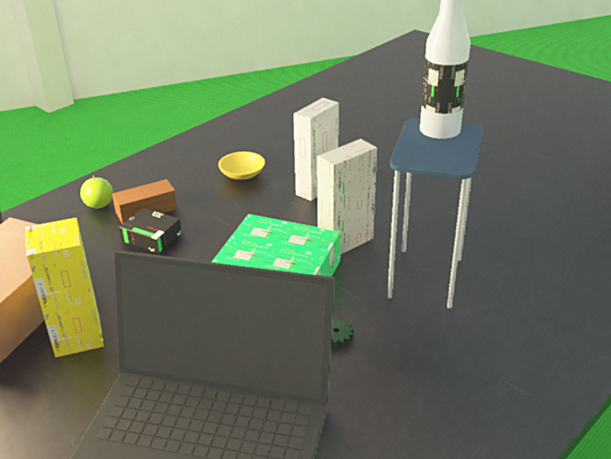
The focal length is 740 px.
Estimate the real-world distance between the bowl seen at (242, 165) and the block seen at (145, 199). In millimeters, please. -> ~251 mm
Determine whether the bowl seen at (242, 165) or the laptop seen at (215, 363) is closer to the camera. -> The laptop
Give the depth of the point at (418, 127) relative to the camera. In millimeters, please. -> ~1143 mm
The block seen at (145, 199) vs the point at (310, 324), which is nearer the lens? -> The point at (310, 324)
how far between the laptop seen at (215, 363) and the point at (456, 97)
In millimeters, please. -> ~510 mm
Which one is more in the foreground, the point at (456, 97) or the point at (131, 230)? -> The point at (456, 97)
